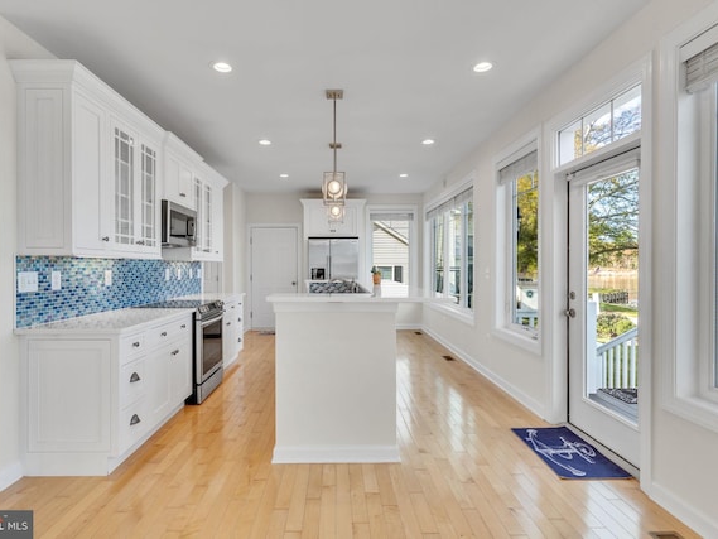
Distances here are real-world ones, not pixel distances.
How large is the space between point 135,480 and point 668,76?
371 centimetres

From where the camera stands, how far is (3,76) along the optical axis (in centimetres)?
231

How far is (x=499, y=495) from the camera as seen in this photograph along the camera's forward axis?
2318 millimetres

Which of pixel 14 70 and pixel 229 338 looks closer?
pixel 14 70

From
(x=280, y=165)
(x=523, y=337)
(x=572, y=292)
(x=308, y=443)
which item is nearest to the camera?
(x=308, y=443)

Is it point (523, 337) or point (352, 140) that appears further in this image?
point (352, 140)

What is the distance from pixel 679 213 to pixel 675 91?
2.03ft

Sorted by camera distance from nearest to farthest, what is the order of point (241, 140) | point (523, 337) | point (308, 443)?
1. point (308, 443)
2. point (523, 337)
3. point (241, 140)

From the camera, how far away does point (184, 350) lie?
11.7 ft

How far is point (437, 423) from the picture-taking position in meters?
3.36

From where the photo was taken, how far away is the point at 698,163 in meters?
2.10

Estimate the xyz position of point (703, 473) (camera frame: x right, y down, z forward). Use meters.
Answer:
(1.63, 0.97, 2.00)

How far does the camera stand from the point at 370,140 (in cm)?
470

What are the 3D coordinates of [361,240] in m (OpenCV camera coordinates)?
(0.04, -0.54, 7.66)

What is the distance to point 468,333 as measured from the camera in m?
5.34

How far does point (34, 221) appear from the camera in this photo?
2430 millimetres

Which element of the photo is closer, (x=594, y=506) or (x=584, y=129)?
(x=594, y=506)

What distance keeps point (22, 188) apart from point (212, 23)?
150 cm

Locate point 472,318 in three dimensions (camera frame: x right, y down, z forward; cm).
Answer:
(144, 62, 526)

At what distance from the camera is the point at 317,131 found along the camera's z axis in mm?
4338

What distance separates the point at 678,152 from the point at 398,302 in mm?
1668

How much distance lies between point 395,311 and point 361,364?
16.6 inches

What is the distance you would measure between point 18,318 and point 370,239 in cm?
610
